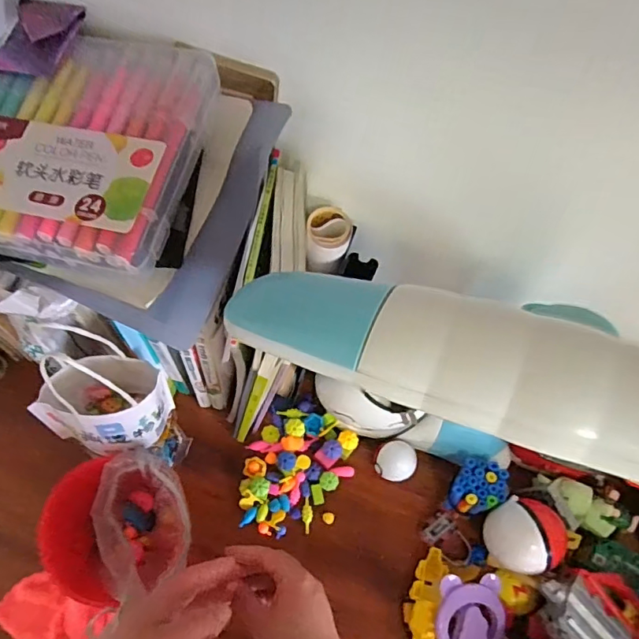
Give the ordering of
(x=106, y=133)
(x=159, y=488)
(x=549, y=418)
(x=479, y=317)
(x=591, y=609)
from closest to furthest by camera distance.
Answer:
(x=549, y=418), (x=479, y=317), (x=106, y=133), (x=159, y=488), (x=591, y=609)

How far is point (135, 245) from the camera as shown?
32.7 cm

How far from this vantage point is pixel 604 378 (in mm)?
239

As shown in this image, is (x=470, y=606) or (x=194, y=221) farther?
(x=470, y=606)

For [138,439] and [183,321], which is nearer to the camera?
[183,321]

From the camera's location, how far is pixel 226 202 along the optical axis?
1.284 ft

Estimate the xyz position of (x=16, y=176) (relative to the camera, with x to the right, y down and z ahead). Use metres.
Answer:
(-0.210, -0.097, 0.343)

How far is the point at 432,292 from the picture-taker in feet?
0.911

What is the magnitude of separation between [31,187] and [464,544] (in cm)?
54.1

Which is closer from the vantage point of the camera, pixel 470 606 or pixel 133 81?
pixel 133 81

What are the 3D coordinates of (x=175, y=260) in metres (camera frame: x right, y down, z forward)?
(-0.105, -0.040, 0.364)

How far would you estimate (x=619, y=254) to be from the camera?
93.7cm

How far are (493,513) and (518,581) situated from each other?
0.082 metres

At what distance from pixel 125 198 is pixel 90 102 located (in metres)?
0.099

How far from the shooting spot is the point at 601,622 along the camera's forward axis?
0.496m

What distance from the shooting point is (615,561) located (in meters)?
0.554

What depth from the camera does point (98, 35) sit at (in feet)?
1.357

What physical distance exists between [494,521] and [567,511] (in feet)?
0.262

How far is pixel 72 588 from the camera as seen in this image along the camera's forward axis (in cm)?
41.4

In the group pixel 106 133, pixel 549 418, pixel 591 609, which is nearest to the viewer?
pixel 549 418

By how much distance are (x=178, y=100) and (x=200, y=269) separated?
12.1cm

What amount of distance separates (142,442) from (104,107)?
0.287m

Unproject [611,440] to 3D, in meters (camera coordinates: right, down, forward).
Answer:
(0.119, 0.053, 0.231)
